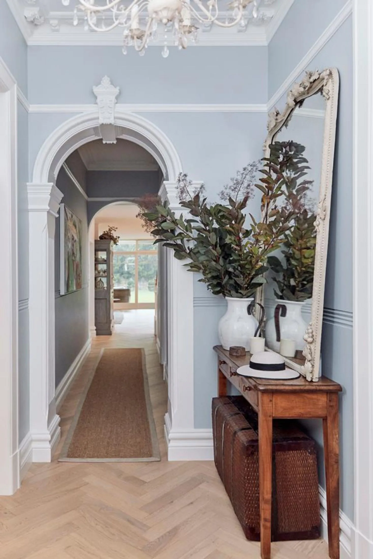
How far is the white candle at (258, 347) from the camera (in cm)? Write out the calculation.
Opposite edges: (254, 336), (254, 354)
Actual size ~ 10.0 cm
Size in the image = 354 - 336 = 18 px
Focal length ~ 420 px
Distance from the camera = focal length * actual size / size in the image = 420 * 10.0 / 18 = 233.3 cm
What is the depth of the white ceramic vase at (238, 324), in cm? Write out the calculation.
Opposite edges: (227, 297), (227, 350)
Actual size ~ 33.5 cm
Size in the image = 350 - 297 = 53 px
Distance from the camera = focal length * actual size / size in the image = 420 * 33.5 / 53 = 265.5 cm
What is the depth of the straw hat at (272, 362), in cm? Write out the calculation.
Opposite edges: (236, 370), (299, 374)
Actual size ~ 30.9 cm
Size in the image = sqrt((299 - 236)**2 + (374 - 370)**2) = 63 px
Distance from the camera = focal length * actual size / size in the image = 420 * 30.9 / 63 = 206.0 cm
